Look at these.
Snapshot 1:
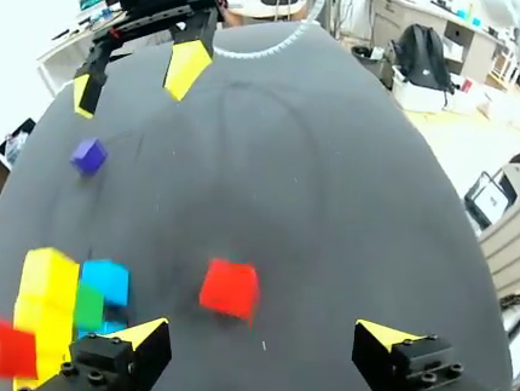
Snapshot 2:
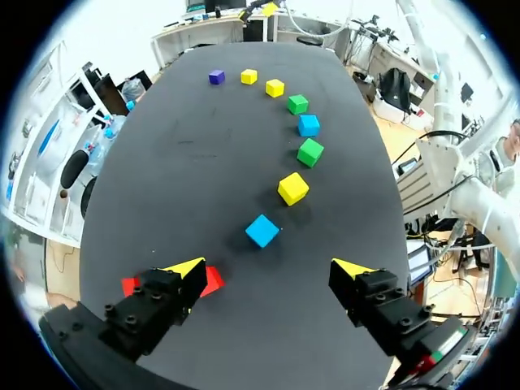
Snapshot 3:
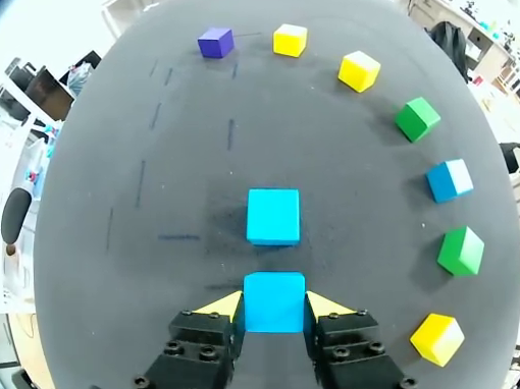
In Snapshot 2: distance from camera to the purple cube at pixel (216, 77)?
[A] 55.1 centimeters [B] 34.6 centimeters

B

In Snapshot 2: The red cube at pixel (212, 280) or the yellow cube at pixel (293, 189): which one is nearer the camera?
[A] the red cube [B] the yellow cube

A

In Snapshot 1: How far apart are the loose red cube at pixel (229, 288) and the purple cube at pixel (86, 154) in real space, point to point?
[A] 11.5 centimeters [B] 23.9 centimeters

B

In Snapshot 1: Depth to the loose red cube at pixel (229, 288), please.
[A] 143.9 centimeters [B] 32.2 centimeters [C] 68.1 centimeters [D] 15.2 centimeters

D

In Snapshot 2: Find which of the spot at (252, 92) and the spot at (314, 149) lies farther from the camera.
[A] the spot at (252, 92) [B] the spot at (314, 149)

A

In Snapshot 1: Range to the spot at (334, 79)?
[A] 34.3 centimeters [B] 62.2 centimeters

A

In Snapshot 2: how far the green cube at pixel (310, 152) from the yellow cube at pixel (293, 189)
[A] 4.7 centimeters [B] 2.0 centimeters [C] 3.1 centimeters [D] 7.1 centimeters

D

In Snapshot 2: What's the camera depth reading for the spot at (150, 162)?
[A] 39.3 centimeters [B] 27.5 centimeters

B

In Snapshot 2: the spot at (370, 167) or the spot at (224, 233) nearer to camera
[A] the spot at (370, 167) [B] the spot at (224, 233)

B

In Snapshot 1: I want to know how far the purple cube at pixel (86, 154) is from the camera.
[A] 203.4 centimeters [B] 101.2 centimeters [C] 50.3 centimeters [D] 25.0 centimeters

D

